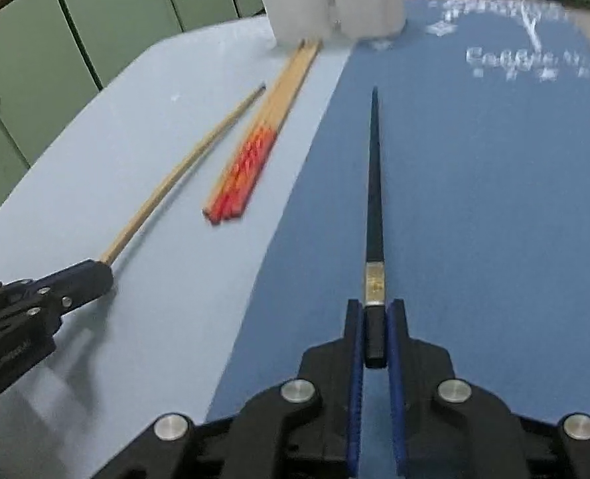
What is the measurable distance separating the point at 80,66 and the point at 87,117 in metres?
1.18

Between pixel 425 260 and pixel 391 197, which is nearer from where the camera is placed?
pixel 425 260

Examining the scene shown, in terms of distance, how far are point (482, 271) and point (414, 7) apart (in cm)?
35.8

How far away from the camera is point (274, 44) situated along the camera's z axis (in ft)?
1.33

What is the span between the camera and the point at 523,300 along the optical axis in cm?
14.9

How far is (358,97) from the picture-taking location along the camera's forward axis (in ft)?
0.94

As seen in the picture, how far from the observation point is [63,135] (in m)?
0.42

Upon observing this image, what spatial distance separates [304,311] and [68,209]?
9.40 inches

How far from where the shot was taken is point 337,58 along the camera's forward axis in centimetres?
34.1

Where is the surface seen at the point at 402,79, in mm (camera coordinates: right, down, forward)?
(80, -124, 288)

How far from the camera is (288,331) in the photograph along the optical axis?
0.17 m

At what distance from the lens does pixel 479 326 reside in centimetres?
14.9

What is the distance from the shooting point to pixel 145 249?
0.24 meters

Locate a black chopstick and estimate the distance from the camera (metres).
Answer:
(374,172), 0.199 metres

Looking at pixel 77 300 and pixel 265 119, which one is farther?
pixel 265 119

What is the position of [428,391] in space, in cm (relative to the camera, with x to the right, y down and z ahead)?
(2.6, 3.1, 7.4)

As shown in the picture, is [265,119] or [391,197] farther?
[265,119]

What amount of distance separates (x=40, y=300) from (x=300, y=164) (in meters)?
0.17
